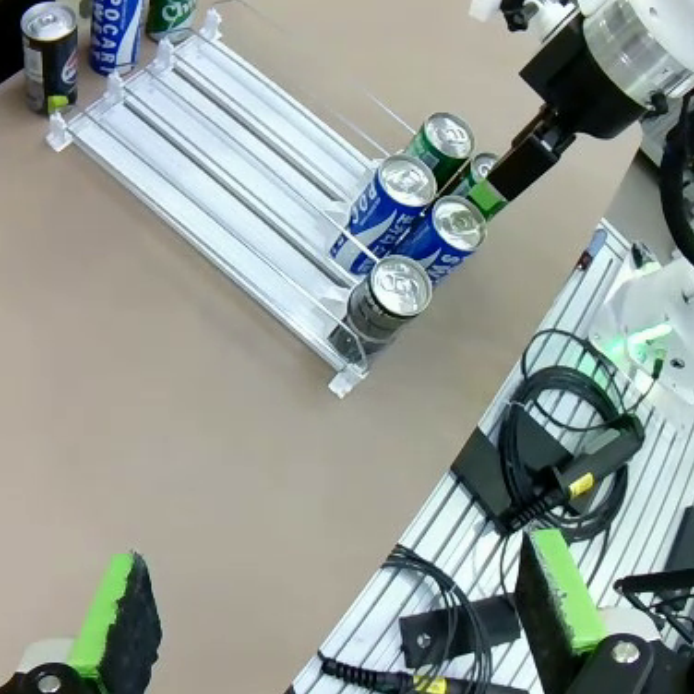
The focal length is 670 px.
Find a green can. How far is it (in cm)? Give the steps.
Pixel: (442, 143)
Opposite edges: (423, 128), (462, 167)
Size in the image = √((462 − 423)² + (167 − 128)²) = 55 px
True size ≈ 4.9 cm
Depth = focal length × true size / size in the image = 670 × 4.9 / 55 = 59.7 cm
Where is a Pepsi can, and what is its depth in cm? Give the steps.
Pixel: (401, 189)
Opposite edges: (359, 196), (406, 232)
Size in the image = √((406 − 359)² + (232 − 196)²) = 59 px
True size ≈ 5.0 cm
Depth = focal length × true size / size in the image = 670 × 5.0 / 59 = 56.8 cm
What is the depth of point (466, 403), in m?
0.646
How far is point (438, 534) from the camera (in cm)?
75.3
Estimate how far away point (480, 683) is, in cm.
66.2
